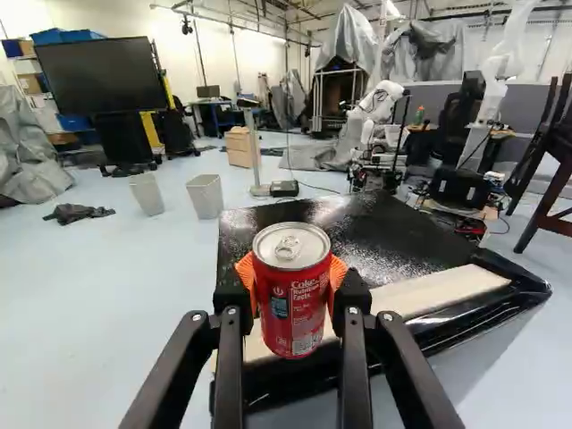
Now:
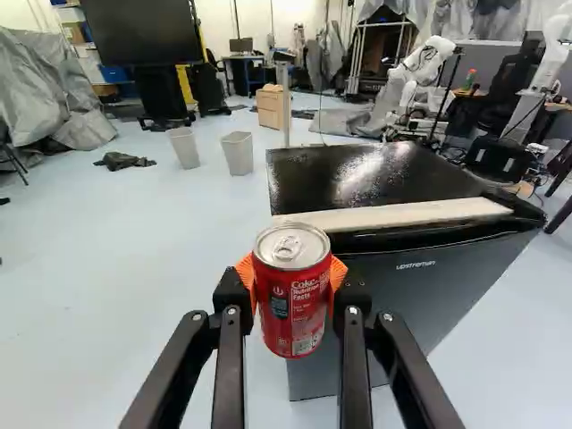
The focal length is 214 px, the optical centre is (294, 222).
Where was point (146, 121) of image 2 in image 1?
[107, 168]
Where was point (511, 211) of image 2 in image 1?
[509, 282]
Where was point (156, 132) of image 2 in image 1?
[118, 178]
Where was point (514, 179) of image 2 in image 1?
[478, 206]
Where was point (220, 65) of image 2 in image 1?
[188, 110]
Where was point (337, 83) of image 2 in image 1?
[302, 122]
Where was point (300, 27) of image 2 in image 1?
[264, 75]
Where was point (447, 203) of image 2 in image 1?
[436, 278]
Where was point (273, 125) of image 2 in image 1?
[243, 164]
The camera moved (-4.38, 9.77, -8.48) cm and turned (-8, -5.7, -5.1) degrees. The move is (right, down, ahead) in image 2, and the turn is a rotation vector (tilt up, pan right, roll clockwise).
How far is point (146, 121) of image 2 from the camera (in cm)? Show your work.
In image 1: (107, 168)
Lens distortion: small
With the camera's turn undone = (107, 168) rotated by (8, 5.7, 5.1) degrees = (140, 125)
Shift in x = 140 - 146 = -6 px, too small to triangulate
Depth: about 404.1 cm
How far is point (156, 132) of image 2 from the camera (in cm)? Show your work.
In image 1: (118, 178)
Lens distortion: small
With the camera's turn undone = (118, 178) rotated by (8, 5.7, 5.1) degrees = (150, 136)
Shift in x = 150 - 156 = -6 px, too small to triangulate
Depth: about 357.1 cm
